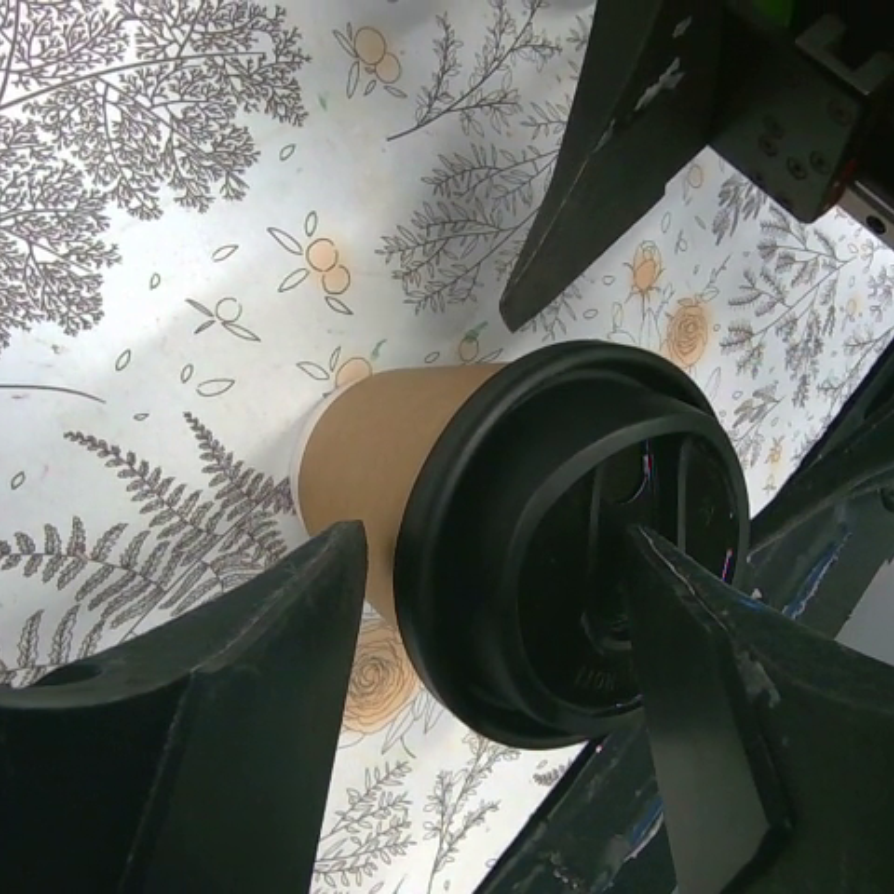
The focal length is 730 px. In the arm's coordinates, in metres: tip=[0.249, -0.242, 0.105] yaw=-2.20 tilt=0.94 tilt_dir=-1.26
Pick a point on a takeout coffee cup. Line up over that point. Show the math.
Takeout coffee cup: pixel (500, 479)
Going straight down, the gripper lands at: (492, 541)
Gap right in the image ≈ -0.008 m
Gap up in the image ≈ 0.016 m
Image right, in the arm's axes = (cos(yaw), sin(yaw)) = (cos(-2.20), sin(-2.20)) = (-0.589, -0.808)
Image up, in the arm's axes = (-sin(yaw), cos(yaw)) = (0.808, -0.589)
Move = gap right * image right + gap up * image up = -0.008 * (-0.589, -0.808) + 0.016 * (0.808, -0.589) = (0.018, -0.003) m
New position = tip + move = (0.249, -0.242) + (0.018, -0.003) = (0.267, -0.245) m
Distance to move = sqrt(0.018^2 + (-0.003)^2) = 0.018 m
Lined up before the move (within 0.02 m)? 0.018 < 0.02, so yes
